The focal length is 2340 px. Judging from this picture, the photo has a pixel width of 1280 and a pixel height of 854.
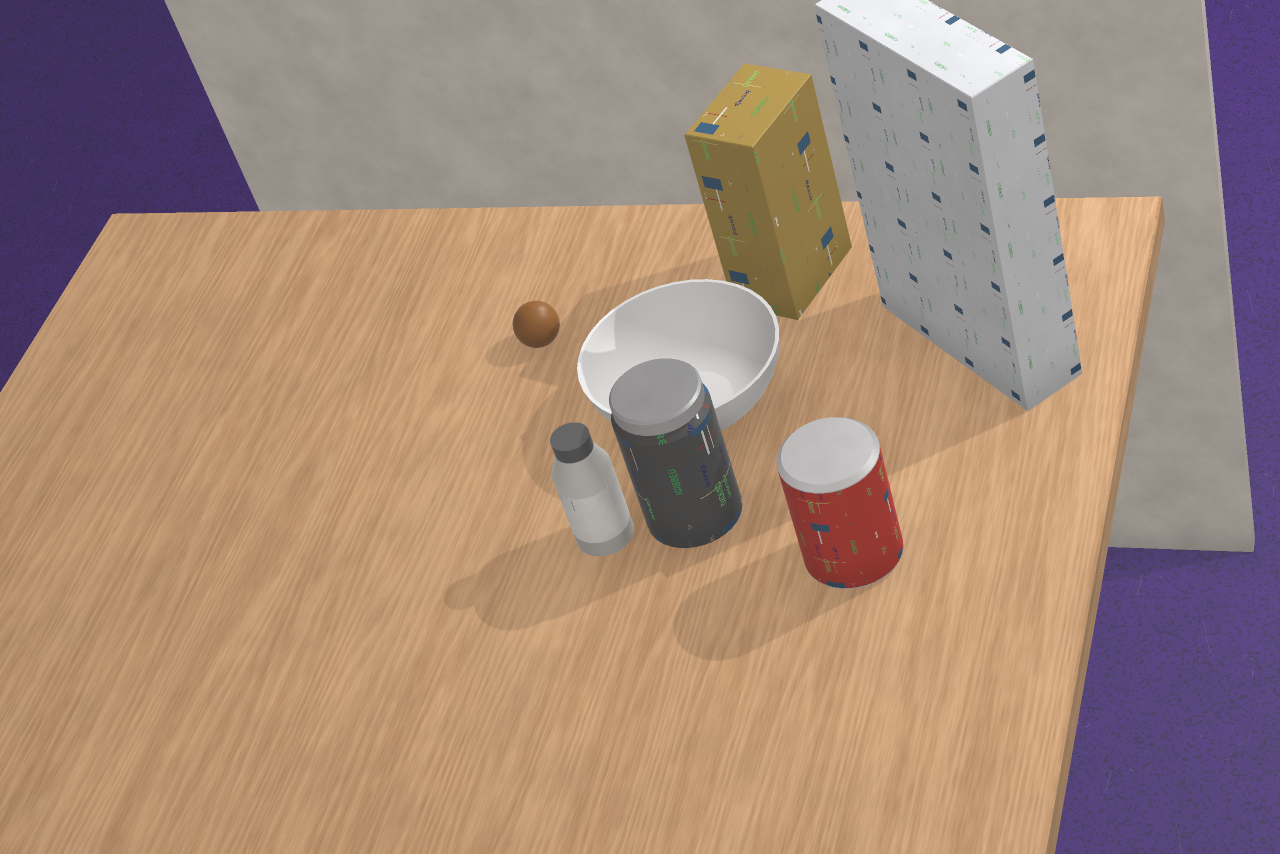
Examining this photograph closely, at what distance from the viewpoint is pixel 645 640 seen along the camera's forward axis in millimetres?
1712

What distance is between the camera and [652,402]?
1.69 meters

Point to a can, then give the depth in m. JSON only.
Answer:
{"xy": [840, 502], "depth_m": 1.632}

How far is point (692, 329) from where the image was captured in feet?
6.27

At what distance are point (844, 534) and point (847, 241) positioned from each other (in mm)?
387

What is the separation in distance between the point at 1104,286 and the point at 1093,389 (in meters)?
0.12

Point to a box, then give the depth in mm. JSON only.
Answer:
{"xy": [770, 187], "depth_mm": 1837}

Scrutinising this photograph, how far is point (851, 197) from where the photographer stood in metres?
2.33

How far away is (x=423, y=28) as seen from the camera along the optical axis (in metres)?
2.32

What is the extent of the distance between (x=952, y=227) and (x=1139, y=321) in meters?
0.20

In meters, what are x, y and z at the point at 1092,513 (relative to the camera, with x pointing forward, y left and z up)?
(1.695, -0.327, -0.063)

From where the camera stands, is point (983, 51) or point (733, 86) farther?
point (733, 86)

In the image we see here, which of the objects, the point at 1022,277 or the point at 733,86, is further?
the point at 733,86

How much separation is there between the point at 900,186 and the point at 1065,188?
54.0 cm

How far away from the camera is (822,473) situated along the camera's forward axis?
163.3 cm

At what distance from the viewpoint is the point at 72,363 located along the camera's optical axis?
2.12 meters

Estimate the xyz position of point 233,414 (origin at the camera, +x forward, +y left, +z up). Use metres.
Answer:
(2.013, 0.350, 0.011)

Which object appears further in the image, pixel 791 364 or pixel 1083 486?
pixel 791 364

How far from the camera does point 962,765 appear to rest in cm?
156.3
